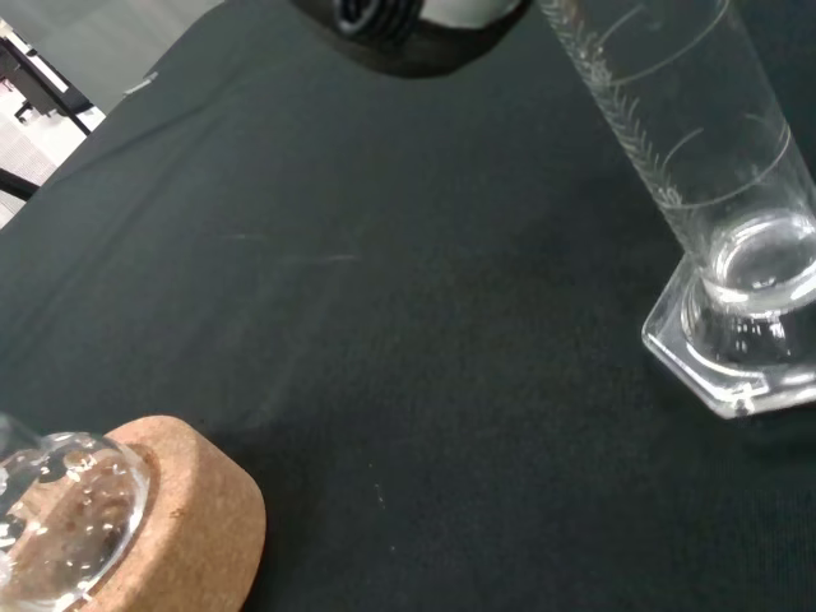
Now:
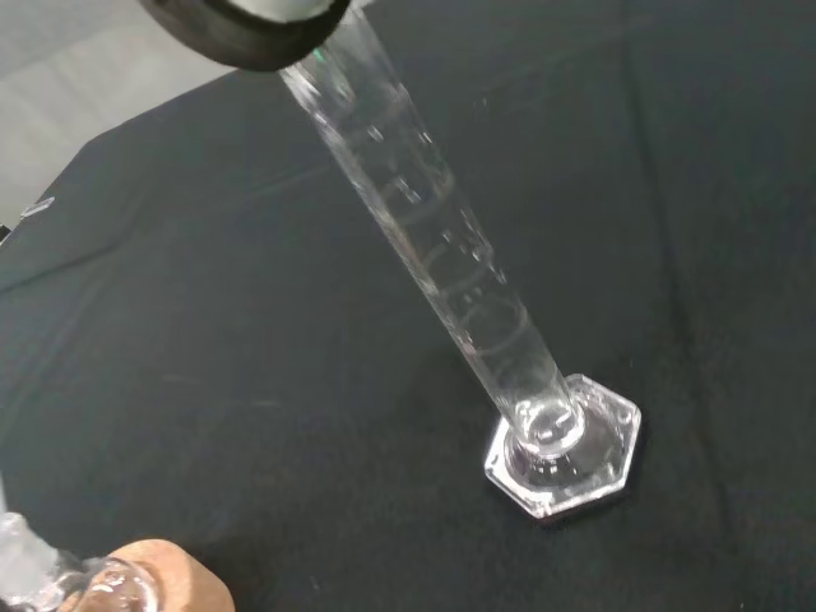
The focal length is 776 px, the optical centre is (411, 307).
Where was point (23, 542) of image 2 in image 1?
out of view
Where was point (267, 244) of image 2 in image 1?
[364, 80]
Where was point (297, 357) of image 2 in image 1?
[386, 200]
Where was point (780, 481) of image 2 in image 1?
out of view
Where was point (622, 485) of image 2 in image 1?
out of view
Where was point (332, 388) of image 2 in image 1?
[427, 233]
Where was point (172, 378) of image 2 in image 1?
[238, 235]
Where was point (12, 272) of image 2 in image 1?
[104, 146]
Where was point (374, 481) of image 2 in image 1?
[477, 351]
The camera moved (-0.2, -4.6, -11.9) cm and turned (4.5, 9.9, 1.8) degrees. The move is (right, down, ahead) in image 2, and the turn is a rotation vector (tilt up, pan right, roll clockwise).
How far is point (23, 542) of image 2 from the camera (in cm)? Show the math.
In image 1: out of view, so can't triangulate
Depth ≈ 27.3 cm
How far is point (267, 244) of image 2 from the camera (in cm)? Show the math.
In image 1: (364, 80)
Lens distortion: small
Without the rotation = (364, 80) rotated by (-4.5, -9.9, -1.8) degrees = (223, 144)
Shift in y = 144 − 244 = -100 px
Pixels from centre = 144 − 307 = -163 px
Depth = (focal length × move down − pixels from centre × move ahead) ÷ shift = (776 × (-4.6) − (-163) × (-11.9)) ÷ (-100) = (-3569.6 − 1939.7) ÷ (-100) = -5509.3 ÷ (-100) = 55.1 cm
